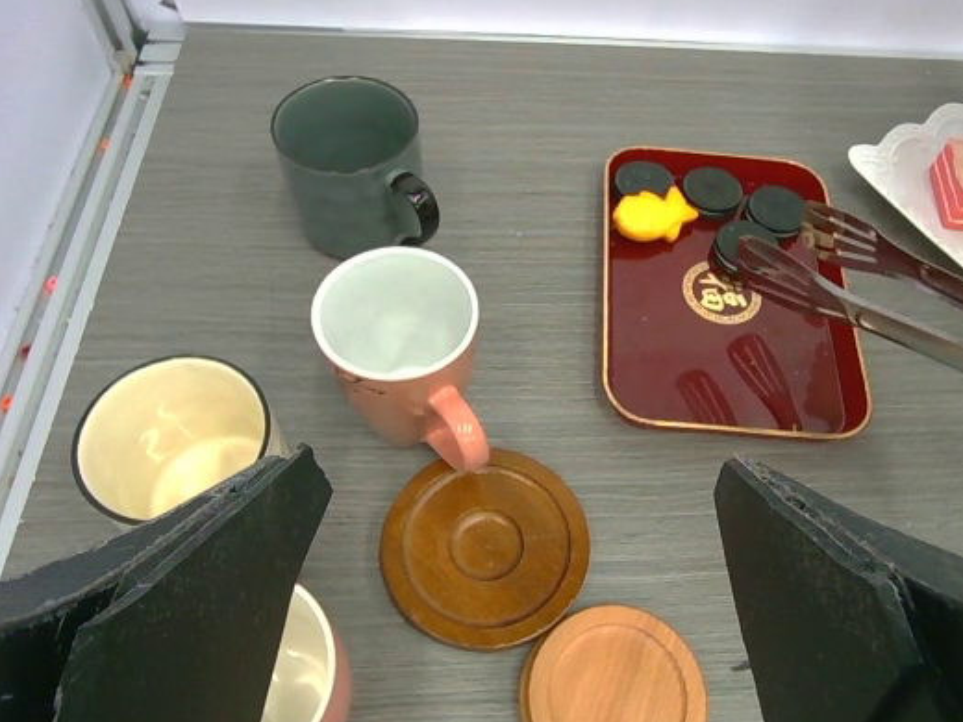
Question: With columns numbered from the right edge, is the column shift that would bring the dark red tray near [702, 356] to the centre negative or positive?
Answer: positive

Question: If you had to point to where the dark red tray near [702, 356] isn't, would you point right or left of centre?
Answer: left

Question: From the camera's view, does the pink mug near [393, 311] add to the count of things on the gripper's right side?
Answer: no

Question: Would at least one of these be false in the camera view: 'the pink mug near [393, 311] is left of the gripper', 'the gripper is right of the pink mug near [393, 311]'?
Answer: no

